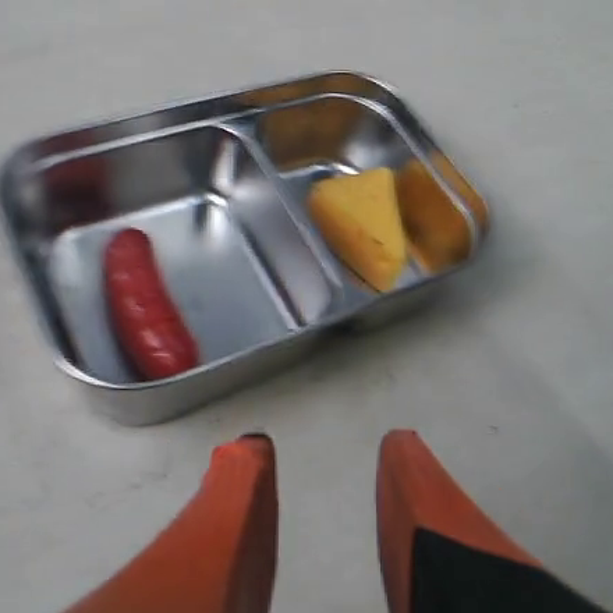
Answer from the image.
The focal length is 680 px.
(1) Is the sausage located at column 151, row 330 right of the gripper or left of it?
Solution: left
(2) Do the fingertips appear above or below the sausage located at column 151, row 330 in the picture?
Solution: below
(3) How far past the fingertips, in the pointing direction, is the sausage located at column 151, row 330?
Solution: about 19 cm
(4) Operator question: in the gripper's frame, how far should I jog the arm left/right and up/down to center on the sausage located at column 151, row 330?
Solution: 8 cm to the left, 5 cm down
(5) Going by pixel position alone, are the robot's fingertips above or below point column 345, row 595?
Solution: above
